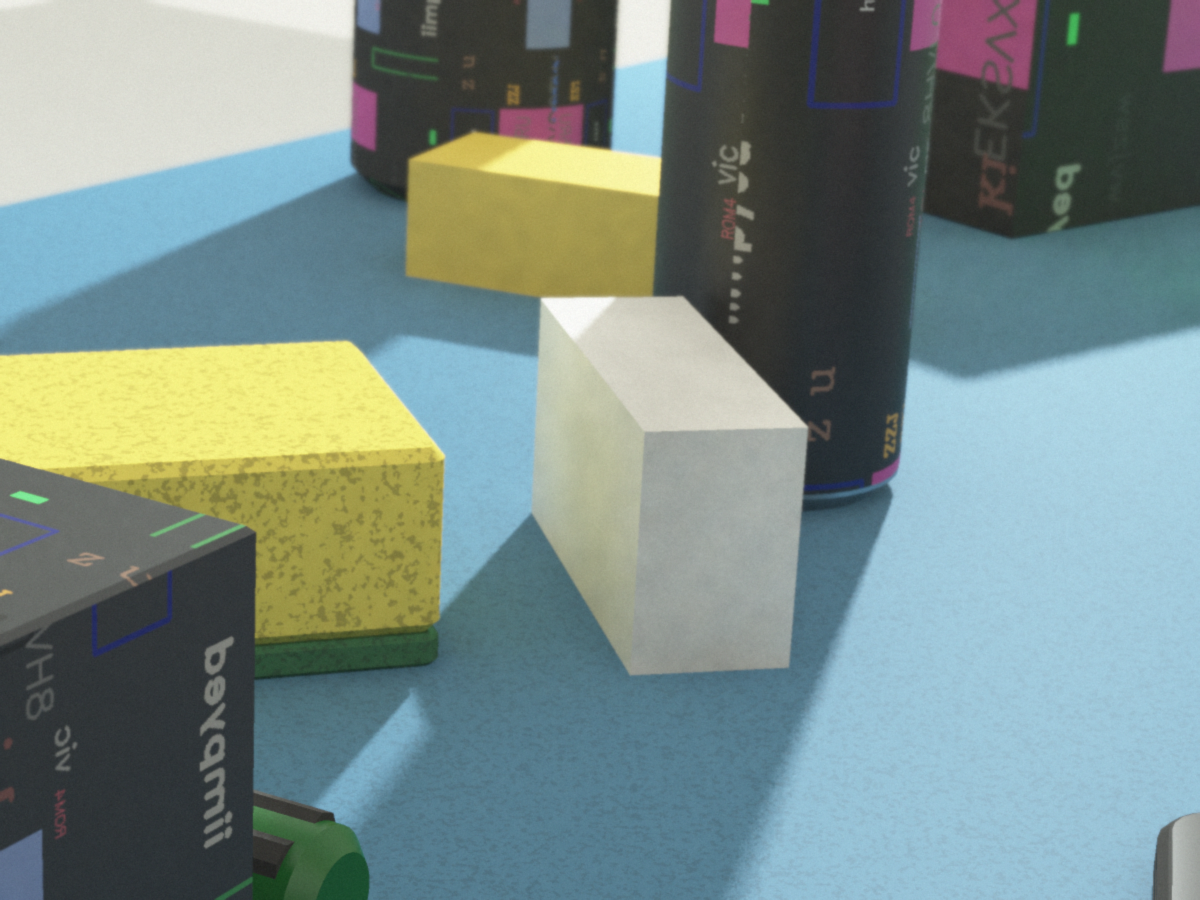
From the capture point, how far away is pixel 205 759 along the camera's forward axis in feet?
1.00

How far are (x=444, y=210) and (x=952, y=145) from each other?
6.65 inches

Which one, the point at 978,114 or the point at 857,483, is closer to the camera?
the point at 857,483

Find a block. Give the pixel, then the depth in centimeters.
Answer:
(667,484), 45.2 centimeters

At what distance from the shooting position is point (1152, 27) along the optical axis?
2.565 feet

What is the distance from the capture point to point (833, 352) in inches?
20.88

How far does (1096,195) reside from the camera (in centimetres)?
78.7

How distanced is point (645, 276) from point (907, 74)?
163 mm

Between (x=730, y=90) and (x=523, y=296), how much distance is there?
0.18 metres

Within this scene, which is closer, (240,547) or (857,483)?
(240,547)

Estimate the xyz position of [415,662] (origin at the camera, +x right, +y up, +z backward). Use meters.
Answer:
(-0.031, -0.036, -0.459)

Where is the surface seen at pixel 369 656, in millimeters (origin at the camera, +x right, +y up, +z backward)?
(-39, -35, -456)

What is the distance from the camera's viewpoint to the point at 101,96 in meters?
5.42

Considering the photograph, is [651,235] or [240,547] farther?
[651,235]

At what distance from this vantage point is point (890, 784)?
427mm

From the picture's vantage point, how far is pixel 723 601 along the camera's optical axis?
462 millimetres

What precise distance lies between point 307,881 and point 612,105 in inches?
18.15

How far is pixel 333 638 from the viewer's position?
45.5cm
